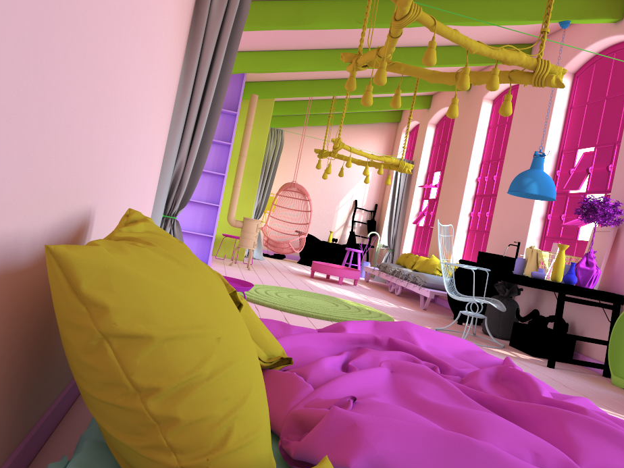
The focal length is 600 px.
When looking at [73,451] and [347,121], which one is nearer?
[73,451]

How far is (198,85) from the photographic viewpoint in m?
4.34

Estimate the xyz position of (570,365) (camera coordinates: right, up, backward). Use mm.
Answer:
(2668, -1350, -6213)

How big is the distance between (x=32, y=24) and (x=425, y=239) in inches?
449

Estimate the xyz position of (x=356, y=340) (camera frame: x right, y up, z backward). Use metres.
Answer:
(0.20, -0.47, -2.65)

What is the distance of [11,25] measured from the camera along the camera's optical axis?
1.07m

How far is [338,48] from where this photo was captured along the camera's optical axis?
8.28m

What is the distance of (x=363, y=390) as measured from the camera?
6.67 feet

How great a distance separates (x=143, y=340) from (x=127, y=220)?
0.77m

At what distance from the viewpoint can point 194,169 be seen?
447 cm

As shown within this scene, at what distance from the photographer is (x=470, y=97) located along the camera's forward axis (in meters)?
10.7

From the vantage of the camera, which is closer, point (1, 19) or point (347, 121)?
point (1, 19)

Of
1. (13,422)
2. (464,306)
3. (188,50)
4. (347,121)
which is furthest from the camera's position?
(347,121)

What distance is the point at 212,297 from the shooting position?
4.88 ft

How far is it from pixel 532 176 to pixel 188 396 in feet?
19.8

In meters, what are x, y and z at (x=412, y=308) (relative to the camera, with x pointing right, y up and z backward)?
(1.45, -1.08, -8.67)

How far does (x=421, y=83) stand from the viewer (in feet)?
34.9

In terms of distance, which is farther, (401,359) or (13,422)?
(401,359)

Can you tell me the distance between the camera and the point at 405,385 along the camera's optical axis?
2159 mm

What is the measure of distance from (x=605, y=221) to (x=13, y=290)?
583cm

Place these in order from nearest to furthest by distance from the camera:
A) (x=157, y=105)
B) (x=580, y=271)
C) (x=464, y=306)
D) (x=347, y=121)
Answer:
(x=157, y=105) → (x=580, y=271) → (x=464, y=306) → (x=347, y=121)

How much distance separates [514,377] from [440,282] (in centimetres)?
687

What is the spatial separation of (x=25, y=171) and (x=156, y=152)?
2.51 metres
